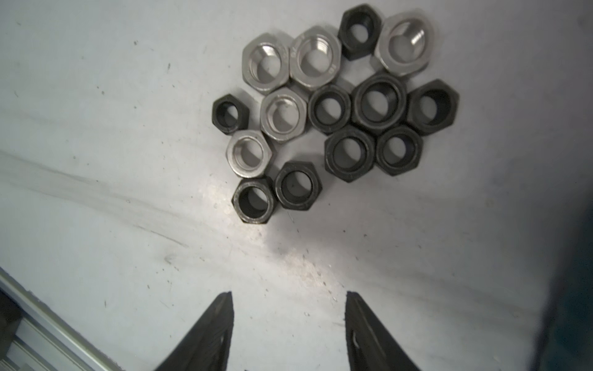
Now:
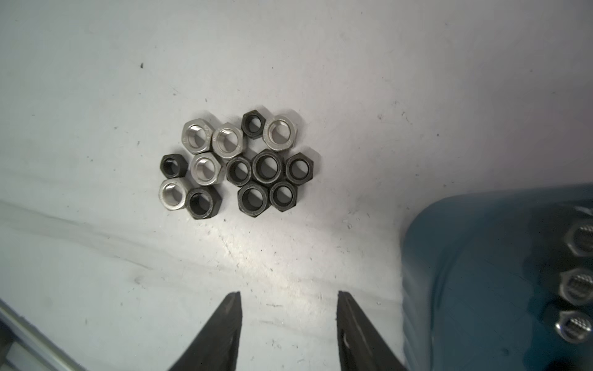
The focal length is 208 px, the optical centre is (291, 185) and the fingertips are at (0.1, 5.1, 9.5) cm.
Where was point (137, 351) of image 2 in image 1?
[168, 342]
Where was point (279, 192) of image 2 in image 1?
[386, 146]
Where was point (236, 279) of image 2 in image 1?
[303, 267]
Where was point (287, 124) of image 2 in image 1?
[423, 26]
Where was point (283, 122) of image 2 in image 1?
[417, 22]
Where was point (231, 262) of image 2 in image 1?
[298, 244]
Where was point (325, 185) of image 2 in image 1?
[462, 136]
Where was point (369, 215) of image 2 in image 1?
[527, 187]
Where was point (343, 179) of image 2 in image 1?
[495, 128]
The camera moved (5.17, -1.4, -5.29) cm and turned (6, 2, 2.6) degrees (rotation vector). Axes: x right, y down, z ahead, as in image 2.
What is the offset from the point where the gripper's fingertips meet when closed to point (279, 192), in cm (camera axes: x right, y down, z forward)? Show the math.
In image 1: (386, 146)
Lens distortion: small
With the camera's turn undone = (386, 146) rotated by (-6, -2, -2.6) degrees = (375, 165)
Shift in x = 375 - 279 = 96 px
Pixels from centre = 375 - 291 = 84 px
Depth = (focal length · move right - pixels from centre · move ahead) / shift = (208 · 5.17 - 84 · (-5.29)) / 96 = (1075.36 - (-444.36)) / 96 = 1519.72 / 96 = 15.8 cm
Right of the camera = (x - centre x) · depth / focal length = (279 - 291) · 15.8 / 208 = -0.9 cm
Down from the camera = (y - centre y) · depth / focal length = (192 - 185) · 15.8 / 208 = 0.5 cm
Offset = (right, down, depth) - fingertips = (-0.9, 0.5, 15.8) - (0.1, 5.1, 9.5) = (-1.0, -4.6, 6.3) cm
Is that point where the fingertips would close? no
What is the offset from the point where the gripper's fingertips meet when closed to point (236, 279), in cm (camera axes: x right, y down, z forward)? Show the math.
In image 1: (303, 267)
Lens distortion: small
With the camera's turn undone = (303, 267) rotated by (-6, -2, -2.6) degrees = (301, 293)
Shift in x = 301 - 236 = 65 px
Pixels from centre = 301 - 291 = 10 px
Depth = (focal length · move right - pixels from centre · move ahead) / shift = (208 · 5.17 - 10 · (-5.29)) / 65 = (1075.36 - (-52.9)) / 65 = 1128.26 / 65 = 17.4 cm
Right of the camera ≈ -4.7 cm
Down from the camera ≈ 7.3 cm
Offset = (right, down, depth) - fingertips = (-4.7, 7.3, 17.4) - (0.1, 5.1, 9.5) = (-4.8, 2.2, 7.9) cm
Is that point where the fingertips would close? no
